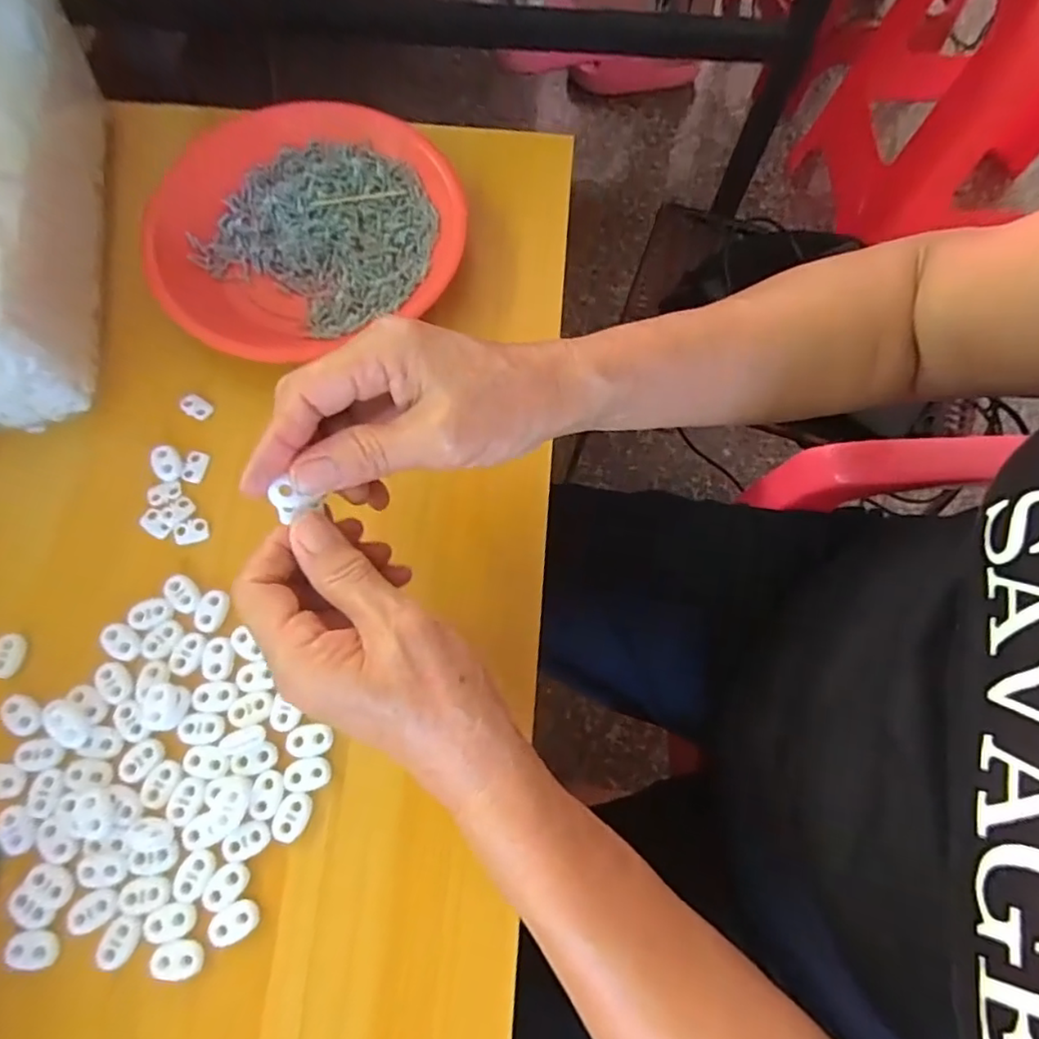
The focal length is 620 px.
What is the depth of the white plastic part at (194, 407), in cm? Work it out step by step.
Edges: (180, 398), (212, 415)
Physical span ≈ 2.2 cm
Span in the image = √((212 - 180)² + (415 - 398)²) = 36 px
Distance from the camera = focal length × physical span / span in the image = 620 × 2.2 / 36 = 37.9 cm
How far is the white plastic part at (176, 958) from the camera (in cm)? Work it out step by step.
Edges: (149, 960), (204, 960)
Physical span ≈ 2.5 cm
Span in the image = 204 - 149 = 55 px
Distance from the camera = focal length × physical span / span in the image = 620 × 2.5 / 55 = 28.2 cm
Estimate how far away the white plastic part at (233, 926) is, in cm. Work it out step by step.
Edges: (208, 938), (258, 907)
Physical span ≈ 2.7 cm
Span in the image = √((258 - 208)² + (938 - 907)²) = 59 px
Distance from the camera = focal length × physical span / span in the image = 620 × 2.7 / 59 = 28.4 cm
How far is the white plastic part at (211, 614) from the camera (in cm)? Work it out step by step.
Edges: (211, 590), (211, 633)
Physical span ≈ 2.3 cm
Span in the image = 633 - 590 = 43 px
Distance from the camera = focal length × physical span / span in the image = 620 × 2.3 / 43 = 33.2 cm
